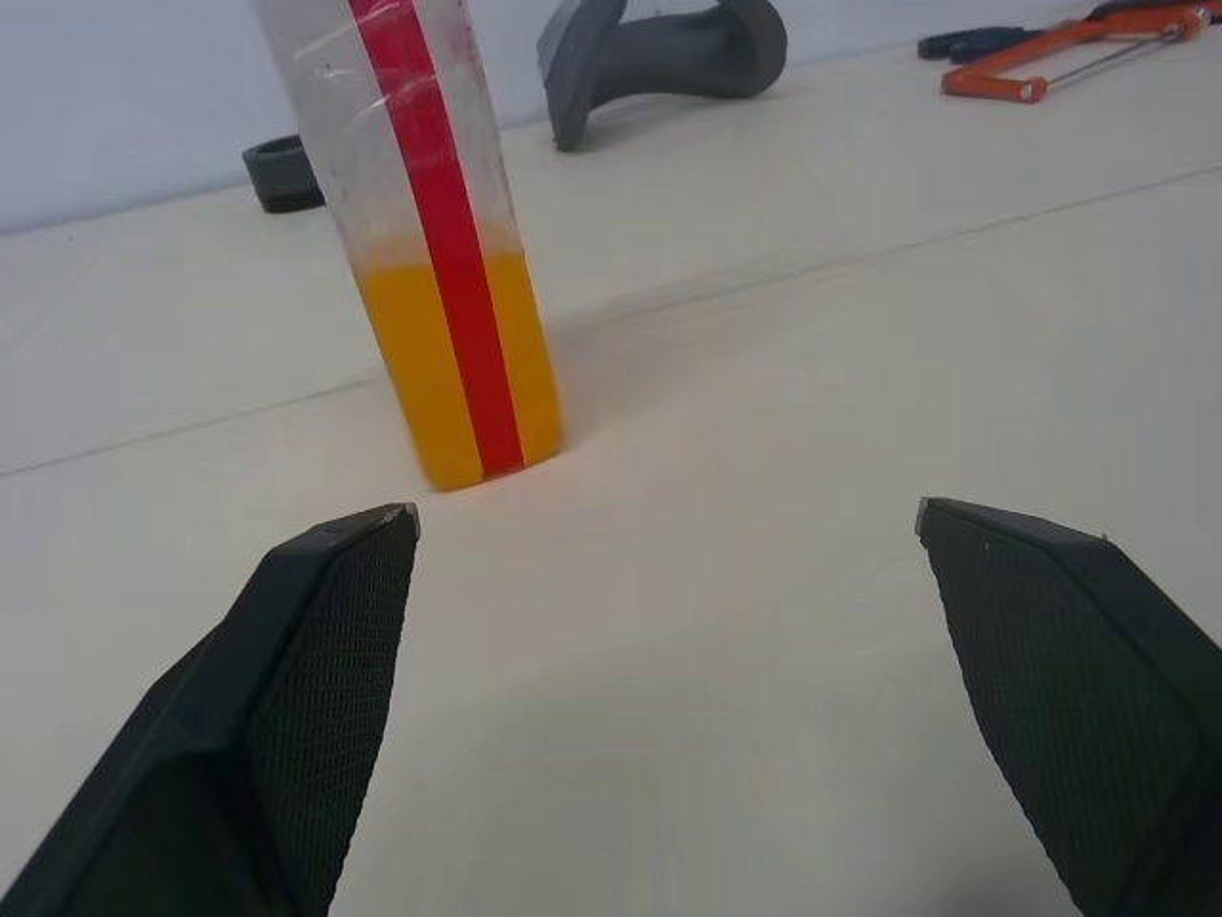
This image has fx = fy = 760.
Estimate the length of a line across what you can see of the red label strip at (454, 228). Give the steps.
Real size: about 1.1 cm
Opposite edges: (426, 237), (474, 223)
Apparent size = sqrt((474 - 426)^2 + (237 - 223)^2) = 50 px
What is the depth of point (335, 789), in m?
0.07
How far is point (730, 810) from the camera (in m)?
0.12
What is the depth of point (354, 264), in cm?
17.4
